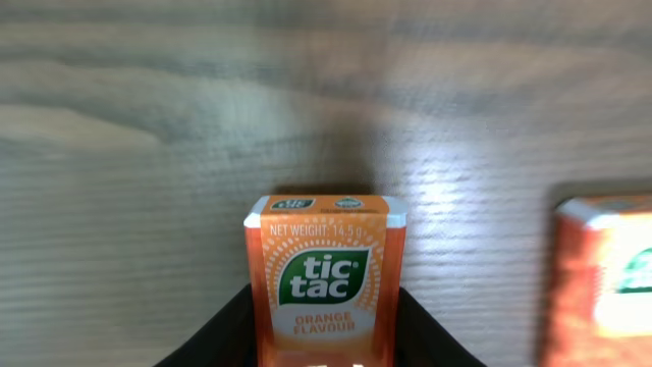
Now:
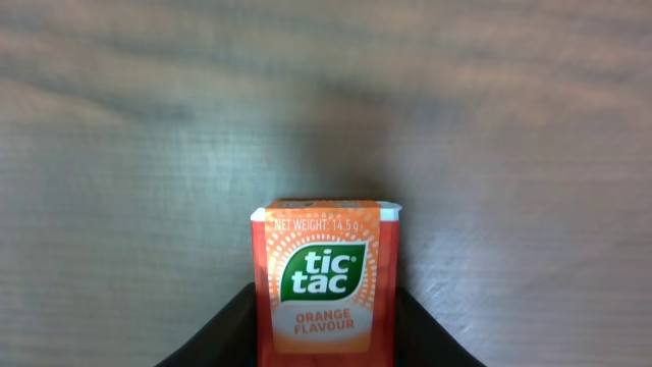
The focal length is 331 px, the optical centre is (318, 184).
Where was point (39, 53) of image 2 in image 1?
[296, 61]
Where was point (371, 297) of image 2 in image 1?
moved
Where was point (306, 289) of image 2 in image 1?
moved
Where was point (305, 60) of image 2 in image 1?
[603, 34]
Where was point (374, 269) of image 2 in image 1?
moved
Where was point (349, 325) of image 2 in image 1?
moved
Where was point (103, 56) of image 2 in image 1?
[369, 56]
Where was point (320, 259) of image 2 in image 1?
moved
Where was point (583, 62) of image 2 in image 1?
out of view
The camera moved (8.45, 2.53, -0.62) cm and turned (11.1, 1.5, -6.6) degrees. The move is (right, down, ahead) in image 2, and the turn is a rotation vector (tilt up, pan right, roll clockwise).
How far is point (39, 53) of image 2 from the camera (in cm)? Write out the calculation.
Match in image 1: (296, 61)
Lens distortion: small
Corrected for the turn = (296, 61) rotated by (-11.1, -1.5, 6.6) degrees = (299, 128)
Parallax in x = 299 − 39 = 260 px
Pixels from centre = 299 − 318 = -19 px
Depth = (focal length × move right − pixels from centre × move ahead) ÷ parallax = (331 × 8.45 − (-19) × (-0.62)) ÷ 260 = (2796.95 − 11.78) ÷ 260 = 2785.17 ÷ 260 = 10.7 cm
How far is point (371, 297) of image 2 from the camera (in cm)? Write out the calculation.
Match in image 1: it moved, so can't triangulate
Estimated depth ≈ 8.2 cm
